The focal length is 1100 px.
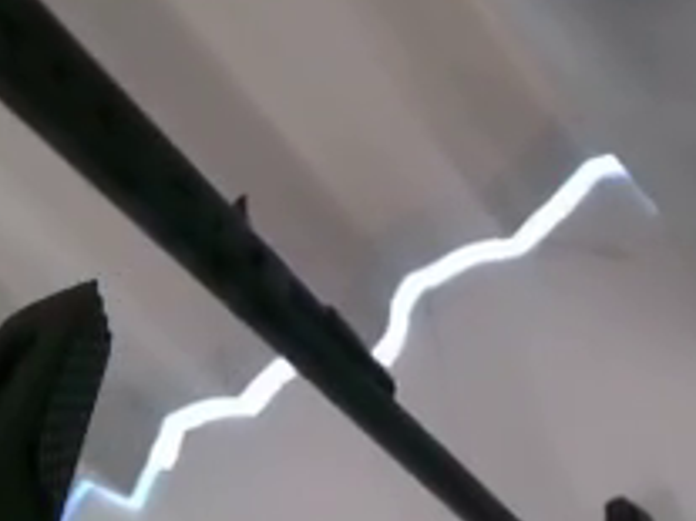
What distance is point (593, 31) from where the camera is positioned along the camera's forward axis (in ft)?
1.802

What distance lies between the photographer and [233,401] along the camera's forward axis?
57.88 inches

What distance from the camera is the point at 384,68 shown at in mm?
1181

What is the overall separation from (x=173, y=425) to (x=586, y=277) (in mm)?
611

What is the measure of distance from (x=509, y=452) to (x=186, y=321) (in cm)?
45.9

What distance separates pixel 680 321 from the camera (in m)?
1.088

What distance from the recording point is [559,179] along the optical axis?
1283 millimetres

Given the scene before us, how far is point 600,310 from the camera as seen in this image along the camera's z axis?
1164 millimetres

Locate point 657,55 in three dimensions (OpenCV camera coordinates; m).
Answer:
(0.159, -0.104, 0.555)

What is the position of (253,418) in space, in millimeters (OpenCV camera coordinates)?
(-118, 208, 1418)

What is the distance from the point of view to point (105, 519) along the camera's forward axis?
1.470 m

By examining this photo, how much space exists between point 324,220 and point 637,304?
0.372 metres

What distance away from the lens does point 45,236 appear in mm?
1276

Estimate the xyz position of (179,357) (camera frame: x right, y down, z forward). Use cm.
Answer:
(-21.0, 12.9, 141.3)

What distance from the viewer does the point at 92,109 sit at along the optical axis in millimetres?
474

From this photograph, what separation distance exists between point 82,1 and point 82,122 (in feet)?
2.232
